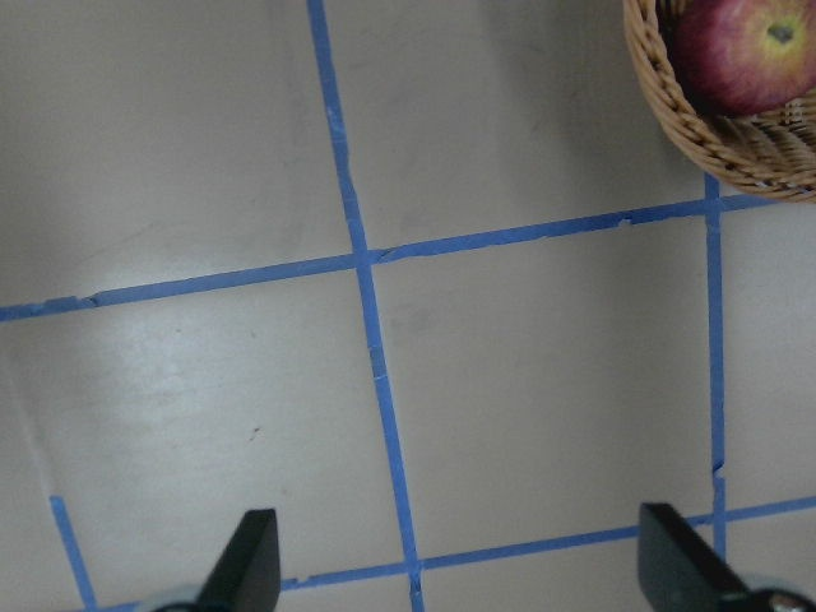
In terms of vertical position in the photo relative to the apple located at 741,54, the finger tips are further down.
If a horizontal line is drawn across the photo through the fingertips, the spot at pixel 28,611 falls below it.
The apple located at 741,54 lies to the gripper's right.
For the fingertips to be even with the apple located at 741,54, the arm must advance 16 cm.
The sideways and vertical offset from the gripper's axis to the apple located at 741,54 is 16 cm right and 17 cm up.
